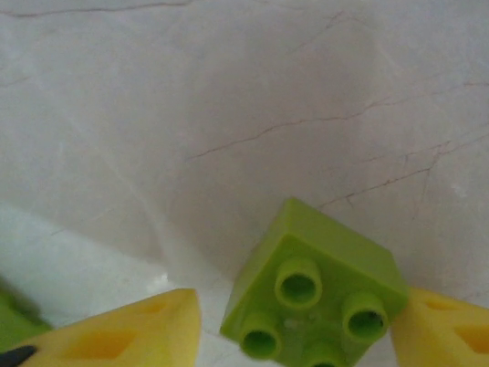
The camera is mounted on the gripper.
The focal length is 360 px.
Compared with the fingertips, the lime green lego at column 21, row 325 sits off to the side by 76 mm to the left.
